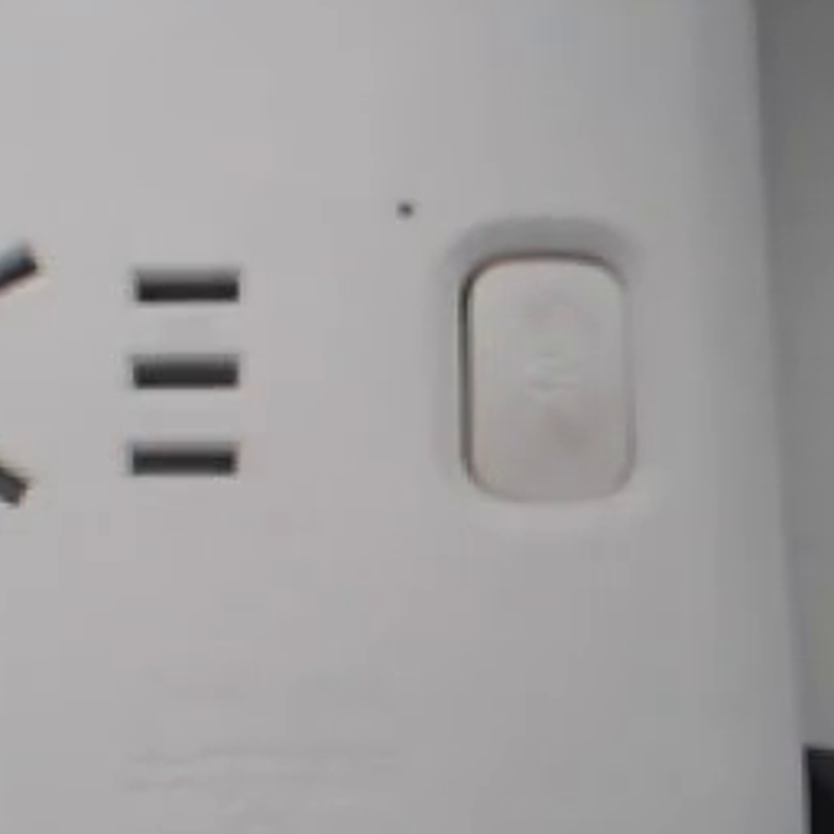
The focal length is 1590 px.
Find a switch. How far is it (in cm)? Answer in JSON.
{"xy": [543, 319], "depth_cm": 11.1}
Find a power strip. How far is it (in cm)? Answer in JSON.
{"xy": [277, 748], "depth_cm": 10.5}
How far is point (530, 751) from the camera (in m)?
0.10
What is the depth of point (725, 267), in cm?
11.2
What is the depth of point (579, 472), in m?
0.11
